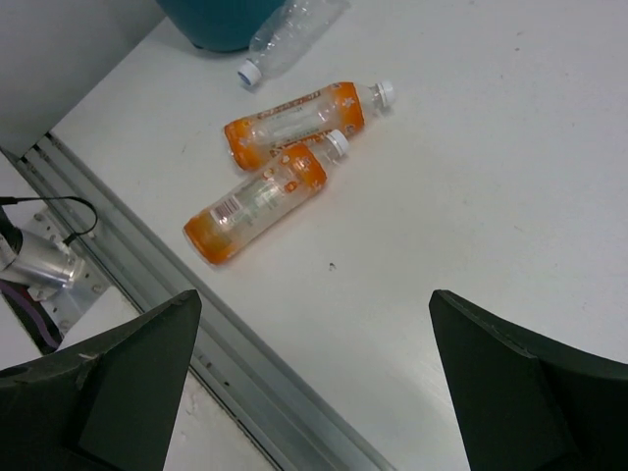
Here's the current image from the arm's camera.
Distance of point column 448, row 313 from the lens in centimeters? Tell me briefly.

Around 12.8 cm.

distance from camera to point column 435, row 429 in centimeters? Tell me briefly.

Estimated at 36.5 cm.

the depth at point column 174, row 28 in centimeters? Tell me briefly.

Roughly 68.2 cm.

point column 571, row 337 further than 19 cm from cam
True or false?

True.

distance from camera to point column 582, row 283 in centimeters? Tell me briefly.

Looks like 37.9 cm.

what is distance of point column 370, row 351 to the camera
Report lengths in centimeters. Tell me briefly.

Looks like 40.4 cm.

